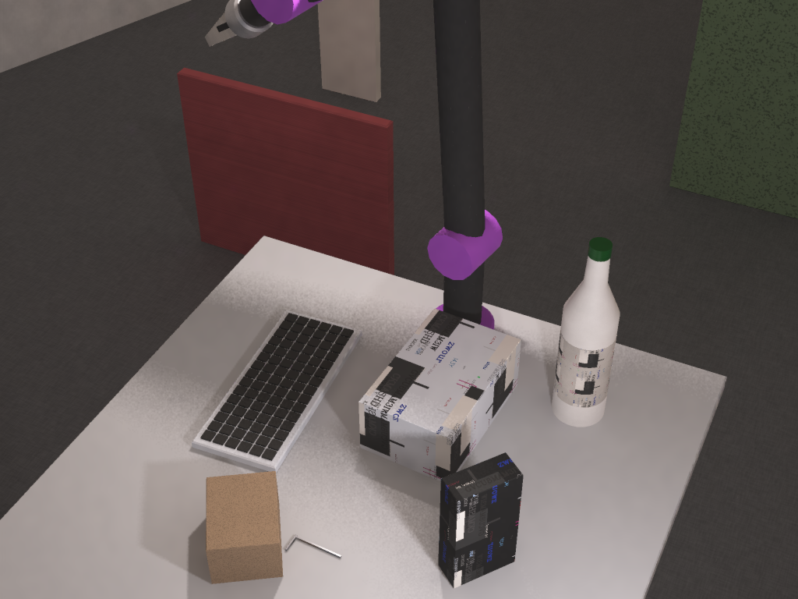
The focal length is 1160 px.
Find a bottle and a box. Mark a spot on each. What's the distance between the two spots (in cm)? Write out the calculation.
Bottle: pixel (587, 343), depth ≈ 154.9 cm
Box: pixel (243, 527), depth ≈ 143.4 cm
Difference in the image plane ≈ 49.7 cm
Depth difference = 154.9 − 143.4 = 11.5 cm
Straight-line distance = √(difference in the image plane² + depth difference²) = √(49.7² + 11.5²) = 51.0 cm
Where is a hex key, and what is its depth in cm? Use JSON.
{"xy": [312, 544], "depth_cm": 149.5}
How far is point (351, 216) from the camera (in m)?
3.093
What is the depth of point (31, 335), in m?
3.122
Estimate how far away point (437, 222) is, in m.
3.498
